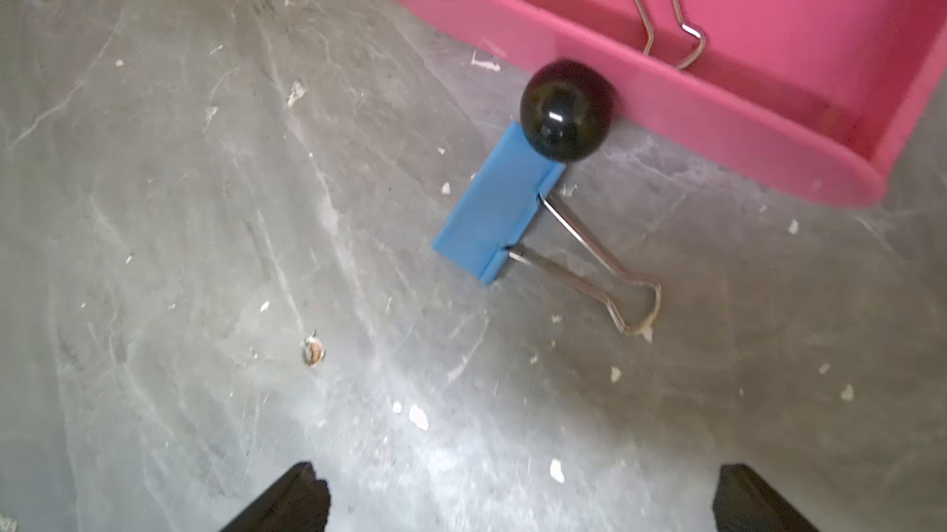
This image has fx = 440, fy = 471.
**Question:** Is the black knob at pixel (x=565, y=110) on the gripper's line, within 30 millimetres?
[1] Yes
[2] No
**Answer:** [2]

**Question:** Compute the distance along the gripper's forward axis from the finger tips to the black knob at pixel (x=565, y=110).
[1] 128 millimetres
[2] 213 millimetres
[3] 355 millimetres
[4] 77 millimetres
**Answer:** [4]

